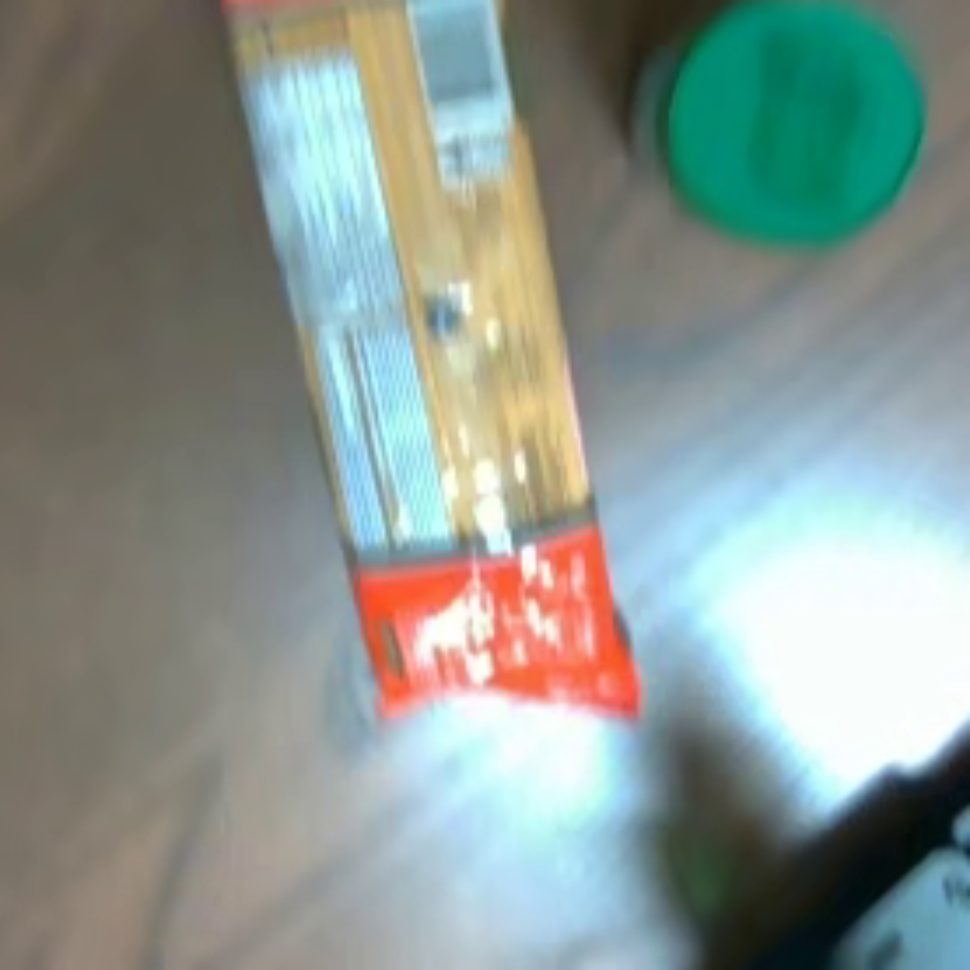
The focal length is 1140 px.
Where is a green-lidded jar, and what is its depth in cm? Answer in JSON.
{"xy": [775, 106], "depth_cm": 28.6}
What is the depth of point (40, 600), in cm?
41.5
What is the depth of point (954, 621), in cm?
39.7
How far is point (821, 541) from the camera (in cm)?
39.4
